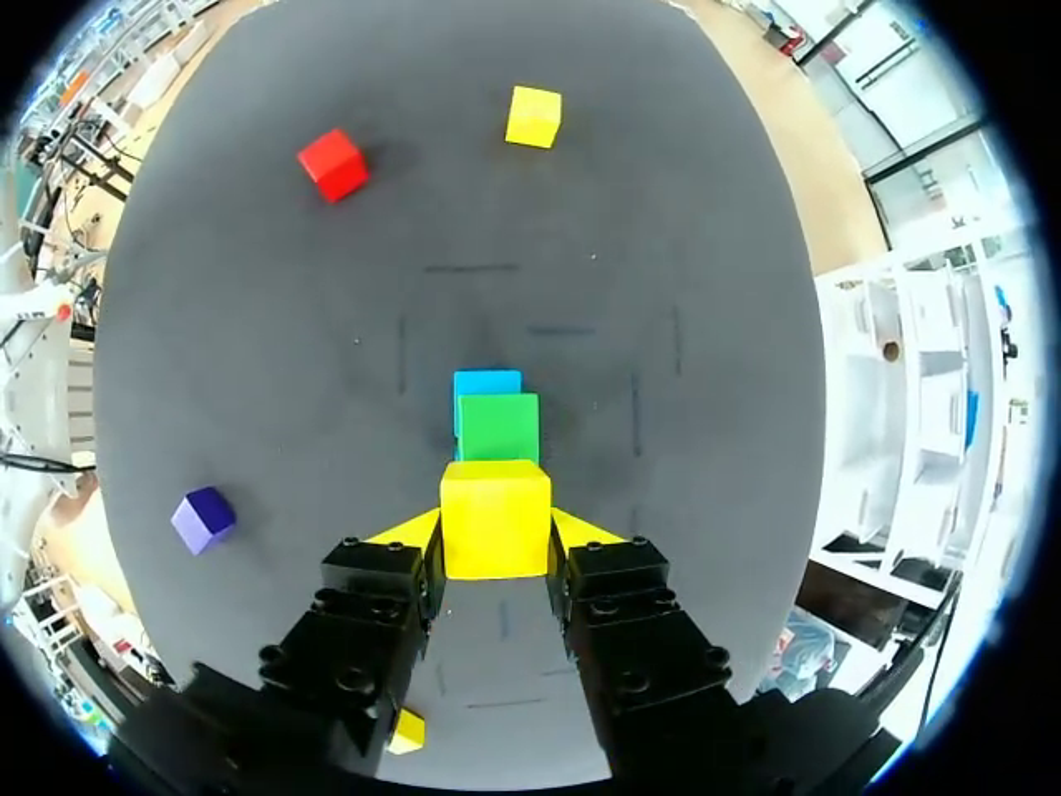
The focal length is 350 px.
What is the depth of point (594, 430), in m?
0.186
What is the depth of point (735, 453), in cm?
19.4
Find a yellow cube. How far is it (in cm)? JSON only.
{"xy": [536, 108], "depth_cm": 16.0}
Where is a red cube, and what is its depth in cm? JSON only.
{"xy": [334, 161], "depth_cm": 14.9}
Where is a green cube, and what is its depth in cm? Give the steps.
Position in the image: (499, 423)
Endpoints: (461, 427), (537, 427)
Size in pixels = 537 - 461 = 76 px
Actual size ≈ 2.7 cm
Distance = focal length * actual size / size in pixels = 350 * 2.7 / 76 = 12.4 cm
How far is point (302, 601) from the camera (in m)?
0.166
